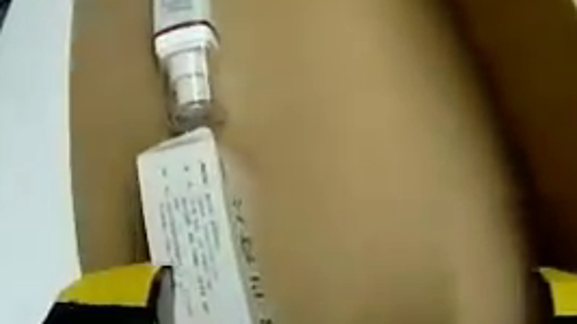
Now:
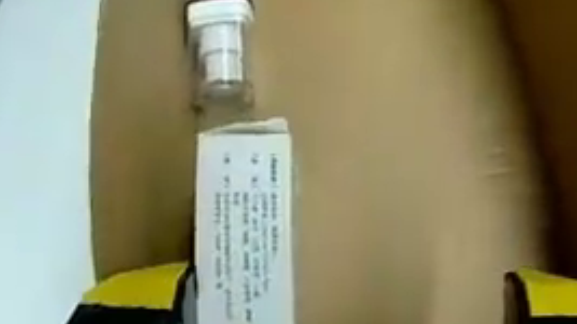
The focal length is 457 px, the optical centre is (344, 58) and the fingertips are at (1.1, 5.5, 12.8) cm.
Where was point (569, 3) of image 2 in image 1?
out of view
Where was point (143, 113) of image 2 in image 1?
[121, 140]
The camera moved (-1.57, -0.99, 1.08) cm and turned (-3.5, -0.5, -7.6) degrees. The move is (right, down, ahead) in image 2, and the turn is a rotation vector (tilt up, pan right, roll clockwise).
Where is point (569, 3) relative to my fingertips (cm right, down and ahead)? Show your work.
In image 1: out of view, so can't triangulate
Estimated depth ≈ 15.2 cm
Right of the camera ≈ 8.2 cm
Down from the camera ≈ -2.0 cm
From the fingertips = (right, down, depth) − fingertips = (8.2, -2.0, 15.2) − (1.1, 5.5, 12.8) = (7.1, -7.5, 2.4) cm
Would closing now pinch that exact spot? no
